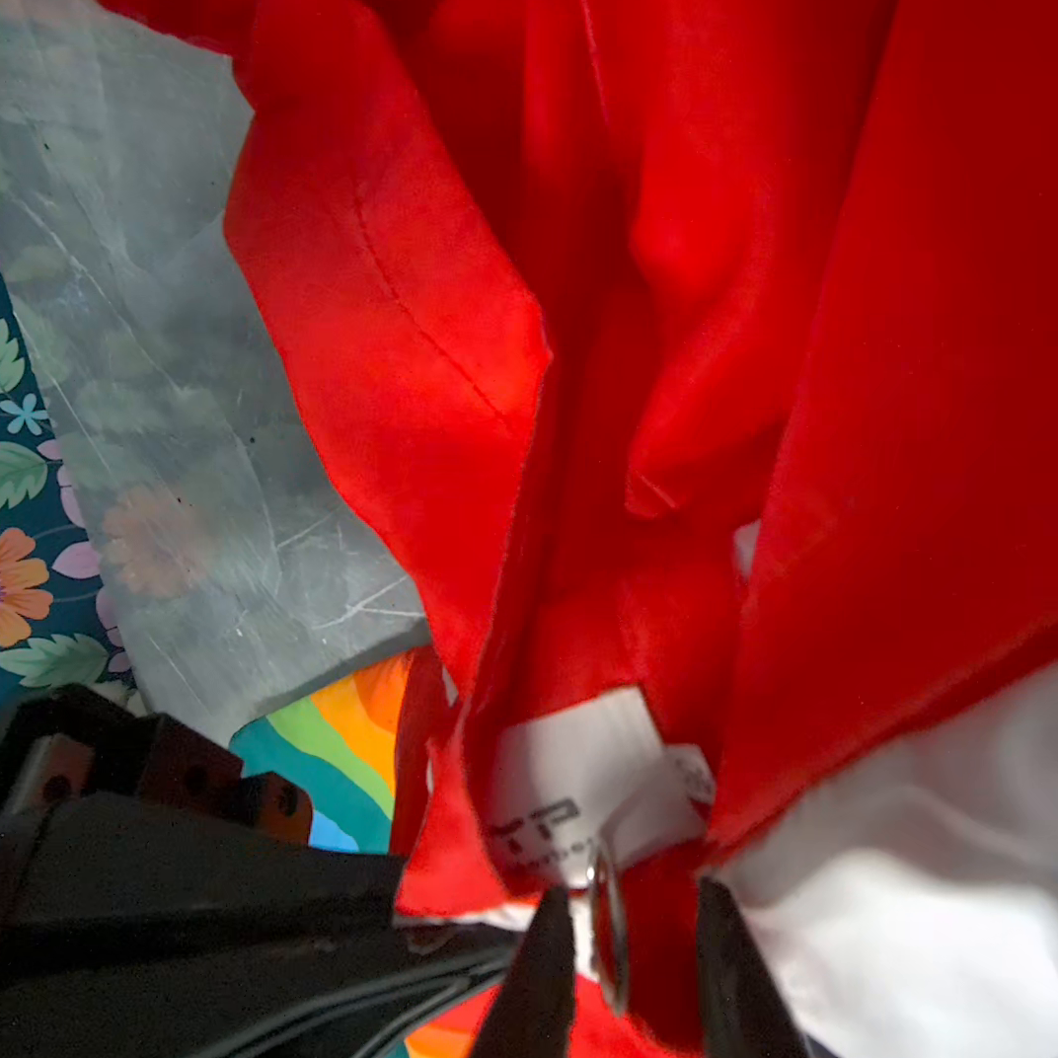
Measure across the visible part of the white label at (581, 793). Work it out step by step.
Physical size ≈ 2.9 cm
Opposite edges: (487, 827), (682, 757)
Size in pixels = sqrt((682 - 487)^2 + (827 - 757)^2) = 207 px
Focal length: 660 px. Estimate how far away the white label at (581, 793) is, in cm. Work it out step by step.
Distance = focal length * physical size / size in pixels = 660 * 2.9 / 207 = 9.2 cm
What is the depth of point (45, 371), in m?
0.51
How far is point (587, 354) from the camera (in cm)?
10.5
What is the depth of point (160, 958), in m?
0.10
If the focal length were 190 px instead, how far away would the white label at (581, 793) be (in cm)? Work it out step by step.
Distance = focal length * physical size / size in pixels = 190 * 2.9 / 207 = 2.7 cm
